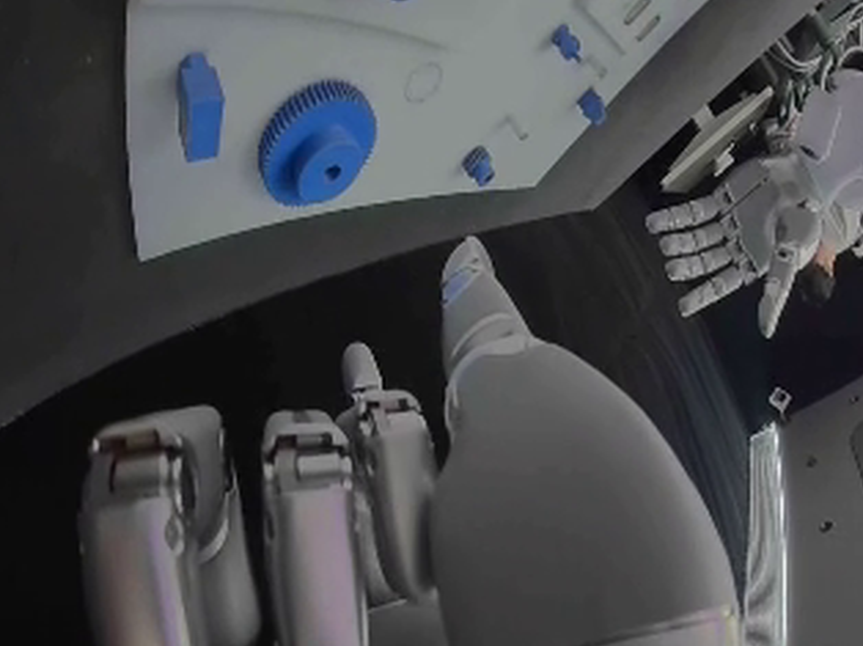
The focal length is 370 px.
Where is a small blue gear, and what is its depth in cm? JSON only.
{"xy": [322, 136], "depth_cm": 15.2}
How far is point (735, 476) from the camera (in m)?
1.95
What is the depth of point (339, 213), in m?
0.25
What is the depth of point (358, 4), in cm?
11.1
